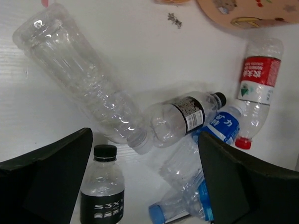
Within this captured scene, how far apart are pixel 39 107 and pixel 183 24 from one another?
24.8 centimetres

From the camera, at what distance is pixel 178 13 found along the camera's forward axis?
30.9 cm

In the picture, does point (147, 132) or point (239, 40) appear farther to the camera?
point (239, 40)

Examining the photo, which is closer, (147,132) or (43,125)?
(43,125)

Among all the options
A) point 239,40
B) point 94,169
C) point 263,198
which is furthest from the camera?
point 239,40

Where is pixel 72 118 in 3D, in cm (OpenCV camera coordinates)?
(-10.4, 0.9, 26.3)

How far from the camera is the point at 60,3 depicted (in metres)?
0.229

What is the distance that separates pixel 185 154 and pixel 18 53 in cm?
31.1

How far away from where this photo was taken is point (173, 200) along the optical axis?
387 millimetres

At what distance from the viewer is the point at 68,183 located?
0.110 meters

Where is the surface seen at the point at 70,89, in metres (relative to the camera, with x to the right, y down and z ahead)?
(-0.103, -0.030, 0.254)

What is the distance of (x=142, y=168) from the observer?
0.337m

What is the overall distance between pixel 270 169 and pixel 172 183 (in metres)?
0.326

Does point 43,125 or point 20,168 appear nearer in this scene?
point 20,168

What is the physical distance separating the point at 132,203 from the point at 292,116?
0.527 metres

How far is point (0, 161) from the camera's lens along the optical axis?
233 millimetres

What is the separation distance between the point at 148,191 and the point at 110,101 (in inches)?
7.34

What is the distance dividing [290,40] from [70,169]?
1.909 ft

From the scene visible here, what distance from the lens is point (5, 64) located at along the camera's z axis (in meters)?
0.216

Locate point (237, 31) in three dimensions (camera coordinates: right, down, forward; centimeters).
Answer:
(17.4, -15.8, 38.1)

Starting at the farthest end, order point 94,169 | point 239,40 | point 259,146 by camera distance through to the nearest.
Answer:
1. point 259,146
2. point 239,40
3. point 94,169

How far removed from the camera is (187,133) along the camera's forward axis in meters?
0.301

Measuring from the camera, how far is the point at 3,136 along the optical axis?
0.229m
